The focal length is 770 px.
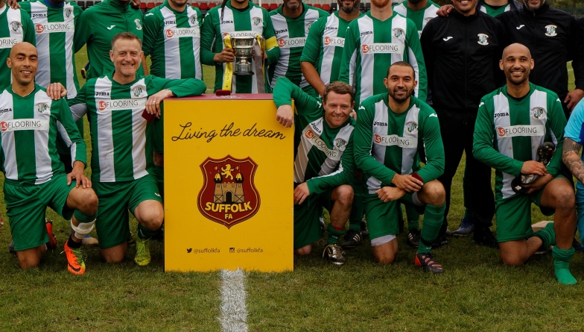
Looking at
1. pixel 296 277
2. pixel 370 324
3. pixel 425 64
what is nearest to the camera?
pixel 370 324

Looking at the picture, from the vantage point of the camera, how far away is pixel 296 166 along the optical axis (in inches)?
222

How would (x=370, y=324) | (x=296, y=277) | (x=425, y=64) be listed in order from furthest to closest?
(x=425, y=64), (x=296, y=277), (x=370, y=324)

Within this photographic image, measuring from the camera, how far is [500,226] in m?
5.24

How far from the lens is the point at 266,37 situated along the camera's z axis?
6.35 m

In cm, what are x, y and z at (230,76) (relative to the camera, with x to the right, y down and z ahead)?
(-43, -63, 543)

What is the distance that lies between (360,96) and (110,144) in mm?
1861

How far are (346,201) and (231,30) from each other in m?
1.86

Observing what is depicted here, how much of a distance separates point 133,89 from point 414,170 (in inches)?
79.9

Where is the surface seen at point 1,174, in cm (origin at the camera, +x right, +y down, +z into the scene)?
(-313, 9, 836)

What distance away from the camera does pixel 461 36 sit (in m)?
5.64

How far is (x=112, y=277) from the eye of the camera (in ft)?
16.1

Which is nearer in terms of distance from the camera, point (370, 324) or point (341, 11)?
point (370, 324)

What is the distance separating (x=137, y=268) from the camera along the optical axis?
5.11 metres

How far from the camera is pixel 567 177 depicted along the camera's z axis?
17.1ft

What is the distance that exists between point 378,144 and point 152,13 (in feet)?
7.36

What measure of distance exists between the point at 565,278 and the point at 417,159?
128 cm

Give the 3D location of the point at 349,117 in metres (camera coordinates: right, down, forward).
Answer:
(0.41, -0.34, 5.45)

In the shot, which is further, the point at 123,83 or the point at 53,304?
the point at 123,83

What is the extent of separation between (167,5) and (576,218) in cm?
359

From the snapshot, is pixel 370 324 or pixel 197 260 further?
pixel 197 260

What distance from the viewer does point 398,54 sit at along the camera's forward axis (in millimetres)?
5640

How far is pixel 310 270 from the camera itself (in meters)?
5.08
